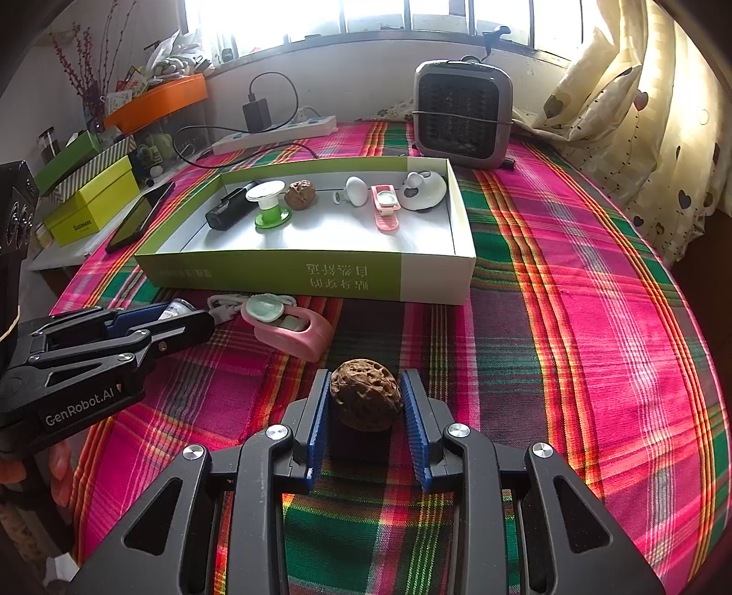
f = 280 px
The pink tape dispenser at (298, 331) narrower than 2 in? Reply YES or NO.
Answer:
YES
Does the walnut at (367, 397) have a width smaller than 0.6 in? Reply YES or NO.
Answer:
NO
